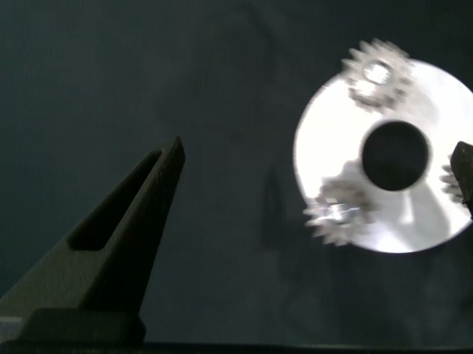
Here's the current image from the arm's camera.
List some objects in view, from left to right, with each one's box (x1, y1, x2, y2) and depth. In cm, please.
small metal gear: [304, 181, 372, 246]; 21.7 cm
small metal gear: [342, 39, 411, 109]; 21.6 cm

